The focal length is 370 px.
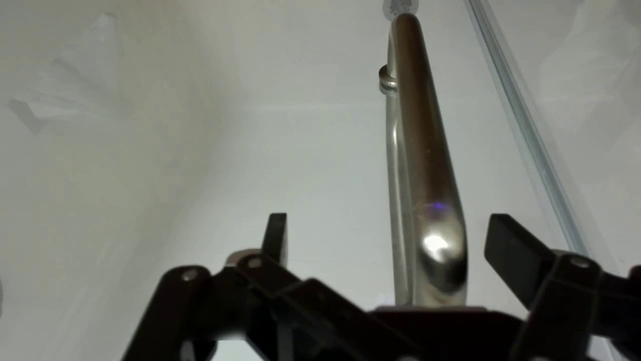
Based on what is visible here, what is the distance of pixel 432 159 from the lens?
145mm

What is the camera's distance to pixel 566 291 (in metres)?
0.09

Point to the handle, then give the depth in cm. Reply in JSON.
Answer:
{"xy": [425, 151], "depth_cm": 14.9}

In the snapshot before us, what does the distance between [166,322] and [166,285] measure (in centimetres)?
1.4

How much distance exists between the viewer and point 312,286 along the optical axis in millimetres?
96

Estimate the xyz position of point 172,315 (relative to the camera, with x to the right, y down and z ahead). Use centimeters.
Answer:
(-3.7, 3.3, 9.1)

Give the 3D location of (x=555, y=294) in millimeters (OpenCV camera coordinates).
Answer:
(59, 28, 93)

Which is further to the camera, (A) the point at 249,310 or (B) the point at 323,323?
(A) the point at 249,310

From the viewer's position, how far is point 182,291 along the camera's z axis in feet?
0.33

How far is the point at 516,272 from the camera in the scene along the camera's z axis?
136 mm

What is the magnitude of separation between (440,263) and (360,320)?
0.05m

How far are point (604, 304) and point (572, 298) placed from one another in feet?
0.11

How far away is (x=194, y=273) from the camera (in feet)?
0.35

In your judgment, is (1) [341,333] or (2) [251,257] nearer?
(1) [341,333]

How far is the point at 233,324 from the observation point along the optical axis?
114mm

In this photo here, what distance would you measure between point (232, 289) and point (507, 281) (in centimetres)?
10.4

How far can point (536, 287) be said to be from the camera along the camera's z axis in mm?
127

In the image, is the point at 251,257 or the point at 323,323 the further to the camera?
the point at 251,257
